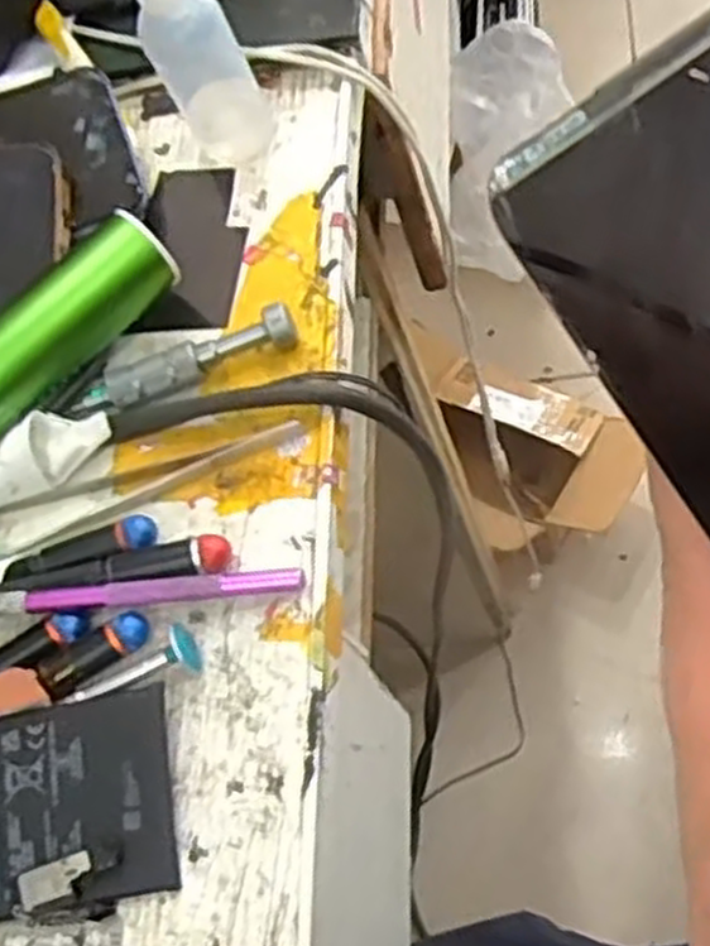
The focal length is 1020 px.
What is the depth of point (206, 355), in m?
0.382
